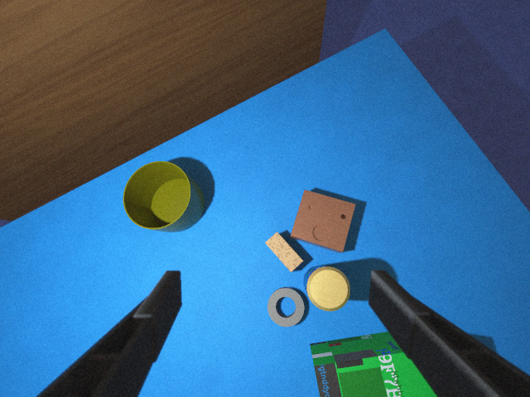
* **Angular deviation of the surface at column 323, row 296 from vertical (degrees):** 90°
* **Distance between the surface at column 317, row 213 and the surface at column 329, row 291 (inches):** 6 in
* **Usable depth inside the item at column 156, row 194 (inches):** 3 in
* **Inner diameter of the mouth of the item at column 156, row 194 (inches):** 4 in
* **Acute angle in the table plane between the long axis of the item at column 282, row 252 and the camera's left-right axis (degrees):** 48°
